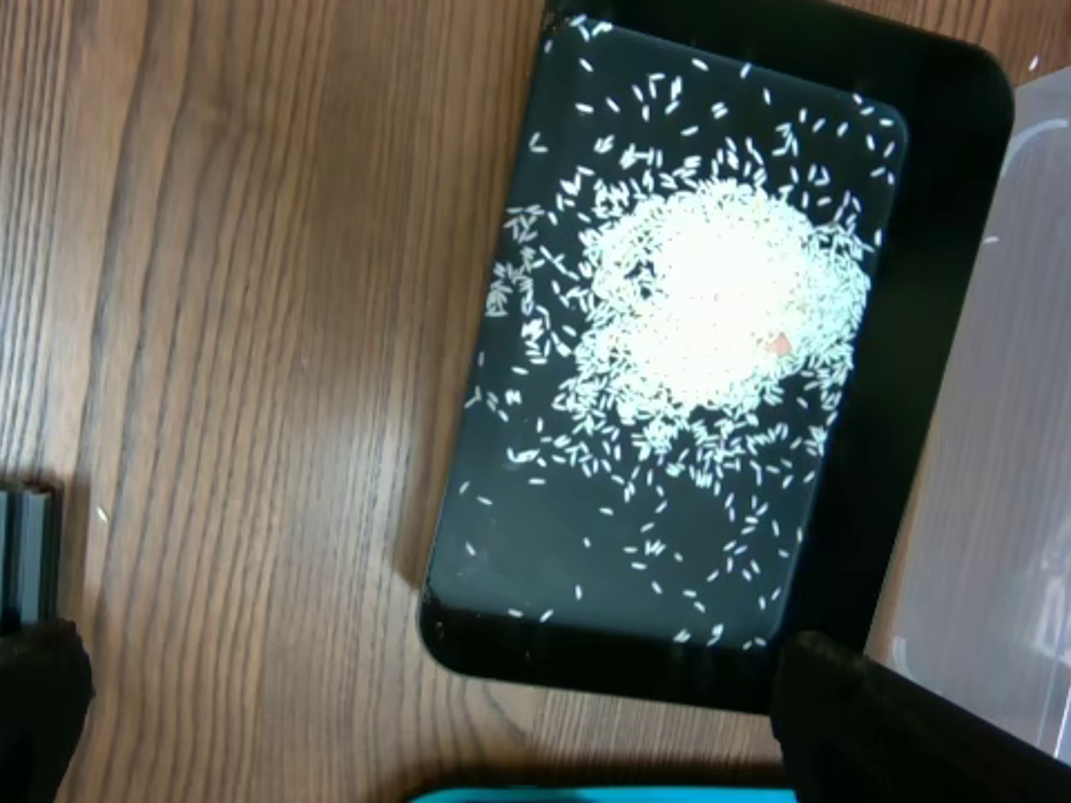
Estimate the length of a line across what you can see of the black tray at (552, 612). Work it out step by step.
Real size ≈ 18.4 cm
Opposite edges: (487, 305), (934, 400)
Size in pixels = √((934 - 487)² + (400 - 305)²) = 457 px
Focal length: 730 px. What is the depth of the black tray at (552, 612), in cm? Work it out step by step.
Depth = focal length × real size / size in pixels = 730 × 18.4 / 457 = 29.4 cm
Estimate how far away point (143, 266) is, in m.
0.279
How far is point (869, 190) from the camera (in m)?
0.309
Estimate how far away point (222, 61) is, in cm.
27.3
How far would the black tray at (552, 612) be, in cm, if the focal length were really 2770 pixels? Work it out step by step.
Depth = focal length × real size / size in pixels = 2770 × 18.4 / 457 = 111.5 cm
